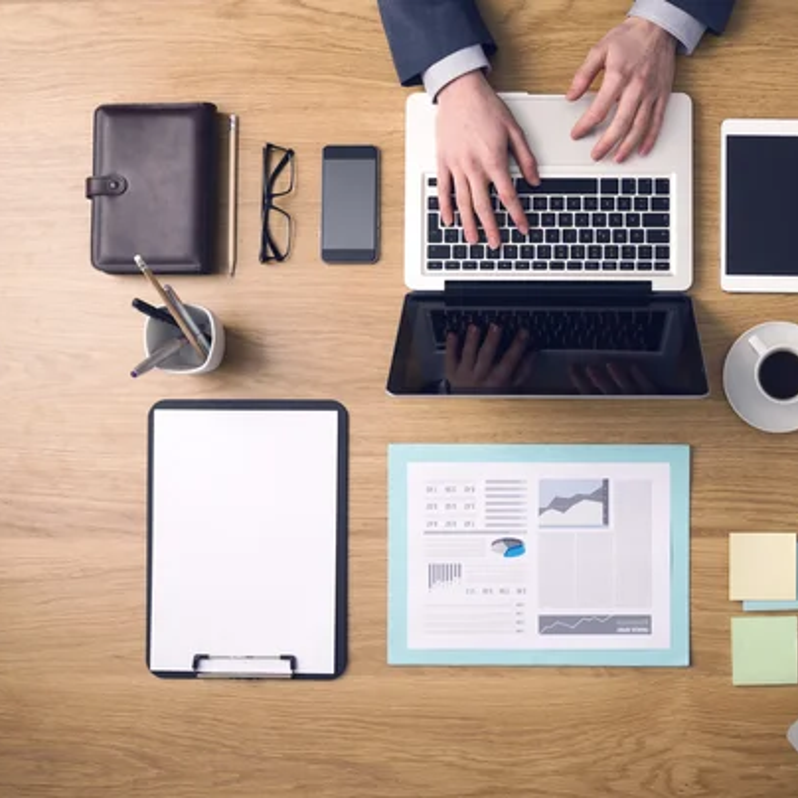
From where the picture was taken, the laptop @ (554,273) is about 1.33 metres away.
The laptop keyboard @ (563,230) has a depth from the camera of 1.33 metres.
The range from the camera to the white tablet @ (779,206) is 1.35 metres.
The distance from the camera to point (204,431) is 1.35 metres.
